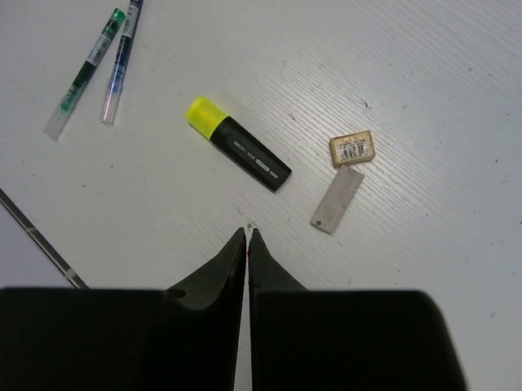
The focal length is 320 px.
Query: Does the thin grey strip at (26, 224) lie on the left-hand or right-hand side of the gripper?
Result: For the thin grey strip at (26, 224), it's left.
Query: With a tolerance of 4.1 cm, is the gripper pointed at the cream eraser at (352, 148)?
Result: Nope.
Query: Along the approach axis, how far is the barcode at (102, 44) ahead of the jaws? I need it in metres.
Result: Estimated 0.230 m.
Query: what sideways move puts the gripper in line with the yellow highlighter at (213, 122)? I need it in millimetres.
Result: Probably 36 mm left.
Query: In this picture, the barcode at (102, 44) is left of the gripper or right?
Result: Pretty sure it's left.
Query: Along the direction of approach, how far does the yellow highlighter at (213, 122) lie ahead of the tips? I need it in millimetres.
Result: The yellow highlighter at (213, 122): 142 mm.
